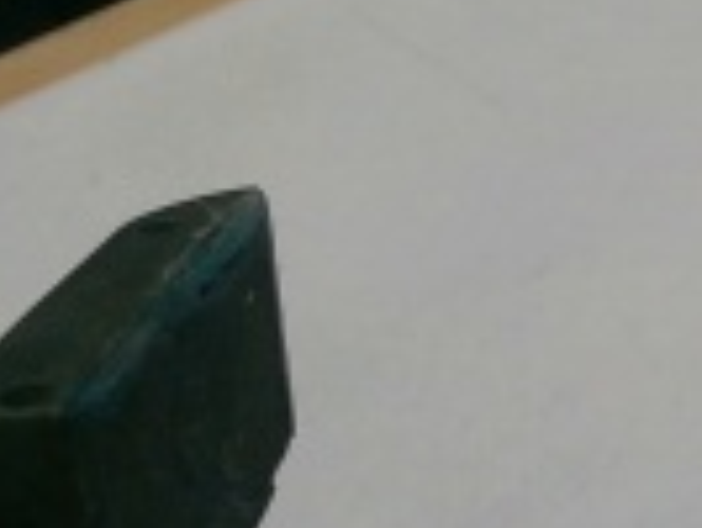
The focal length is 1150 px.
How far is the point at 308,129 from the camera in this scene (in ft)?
1.229

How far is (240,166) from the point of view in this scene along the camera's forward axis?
369mm

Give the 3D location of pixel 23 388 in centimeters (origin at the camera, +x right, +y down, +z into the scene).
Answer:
(-2.0, 0.8, 7.9)

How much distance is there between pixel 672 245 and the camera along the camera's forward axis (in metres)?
0.274

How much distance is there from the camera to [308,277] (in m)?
0.312

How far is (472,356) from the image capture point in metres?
0.266

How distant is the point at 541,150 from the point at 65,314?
0.248 meters

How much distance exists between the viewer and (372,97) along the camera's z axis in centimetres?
37.9

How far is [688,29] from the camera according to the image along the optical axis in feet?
1.156

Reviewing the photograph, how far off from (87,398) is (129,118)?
35.0 centimetres

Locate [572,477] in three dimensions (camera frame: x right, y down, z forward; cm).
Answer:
(4.5, 4.3, 22.8)

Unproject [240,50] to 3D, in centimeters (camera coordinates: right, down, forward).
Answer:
(-3.7, -7.6, 43.5)

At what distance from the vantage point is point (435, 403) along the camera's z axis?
10.19 inches

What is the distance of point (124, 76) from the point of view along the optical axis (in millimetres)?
443
